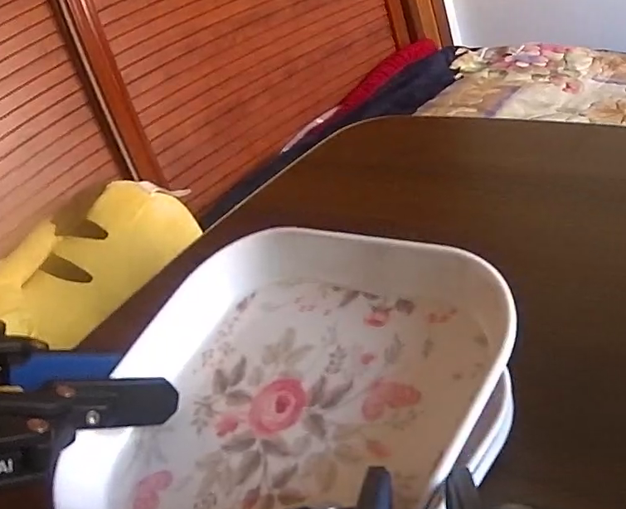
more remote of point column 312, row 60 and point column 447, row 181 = Point column 312, row 60
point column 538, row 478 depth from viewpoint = 19.8 cm
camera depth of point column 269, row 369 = 20.3 cm
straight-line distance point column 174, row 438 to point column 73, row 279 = 61.1 cm
